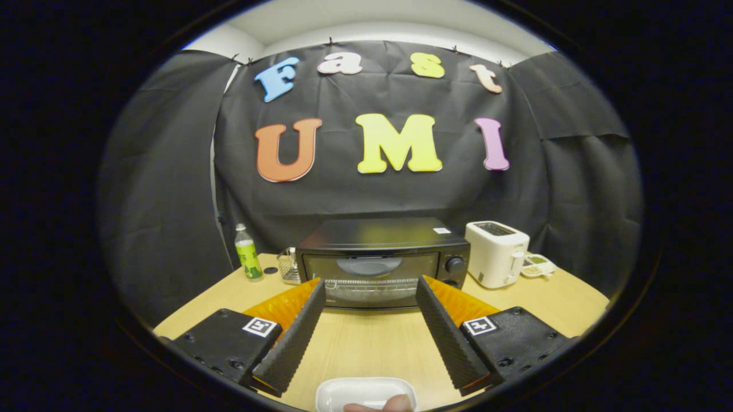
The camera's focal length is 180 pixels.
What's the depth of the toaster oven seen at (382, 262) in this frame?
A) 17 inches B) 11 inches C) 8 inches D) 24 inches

B)

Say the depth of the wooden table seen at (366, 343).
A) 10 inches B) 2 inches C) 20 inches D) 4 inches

A)

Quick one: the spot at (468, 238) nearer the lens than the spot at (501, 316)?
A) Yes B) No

B)

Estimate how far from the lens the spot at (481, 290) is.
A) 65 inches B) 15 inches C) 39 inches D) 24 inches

B)

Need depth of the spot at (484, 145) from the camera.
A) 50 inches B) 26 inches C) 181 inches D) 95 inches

B)

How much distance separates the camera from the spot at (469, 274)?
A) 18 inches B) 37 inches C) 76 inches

A)

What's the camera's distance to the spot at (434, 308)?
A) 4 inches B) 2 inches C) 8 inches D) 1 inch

A)

